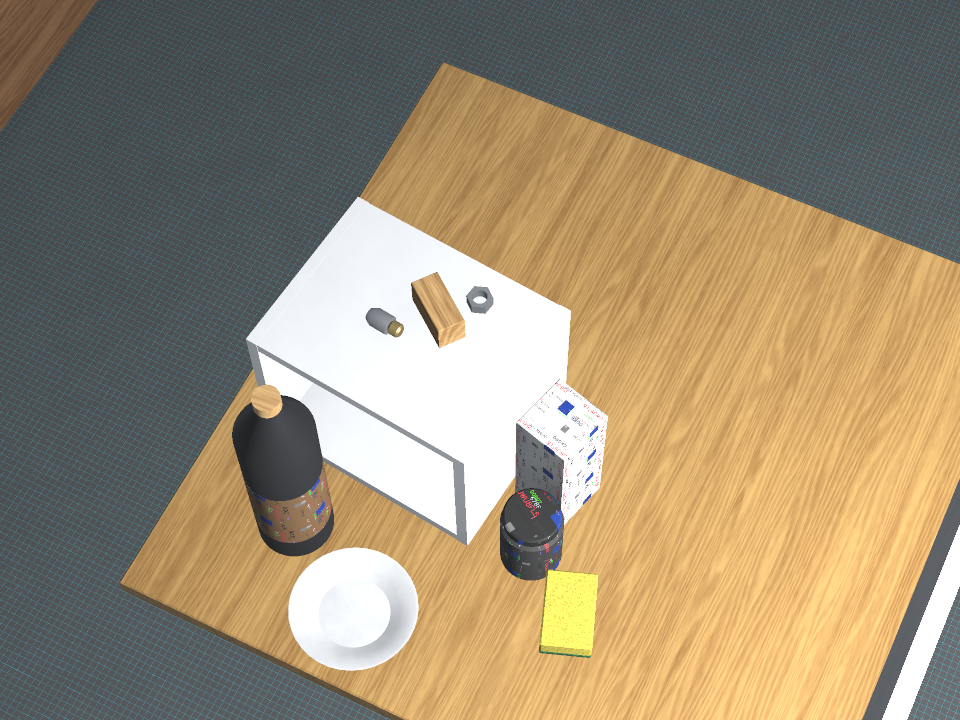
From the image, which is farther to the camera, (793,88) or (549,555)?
(793,88)

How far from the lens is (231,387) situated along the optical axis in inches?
113.88

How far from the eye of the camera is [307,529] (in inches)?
80.50

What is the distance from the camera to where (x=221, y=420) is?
7.164 ft

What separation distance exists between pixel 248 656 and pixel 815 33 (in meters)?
1.462

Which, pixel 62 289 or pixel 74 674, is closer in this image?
pixel 74 674

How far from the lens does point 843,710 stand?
200.8cm

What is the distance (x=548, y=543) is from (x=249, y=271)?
3.743ft

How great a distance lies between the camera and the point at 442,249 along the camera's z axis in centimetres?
203.3

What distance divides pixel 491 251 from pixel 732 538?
0.474 m

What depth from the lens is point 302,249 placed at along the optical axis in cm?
301.2

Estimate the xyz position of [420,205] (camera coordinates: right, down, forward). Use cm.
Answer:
(-7.5, -19.5, 232.5)

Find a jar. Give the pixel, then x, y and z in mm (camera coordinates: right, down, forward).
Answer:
[531,534], at (56, 189, 1990)

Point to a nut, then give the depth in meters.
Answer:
(477,293), 1.998 meters

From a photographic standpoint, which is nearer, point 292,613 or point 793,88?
point 292,613

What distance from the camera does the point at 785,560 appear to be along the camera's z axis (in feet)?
6.863

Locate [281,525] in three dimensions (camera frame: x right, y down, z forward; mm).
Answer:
(-218, 182, 2022)

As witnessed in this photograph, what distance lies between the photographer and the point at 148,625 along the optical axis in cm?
270.7

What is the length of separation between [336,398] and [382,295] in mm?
219
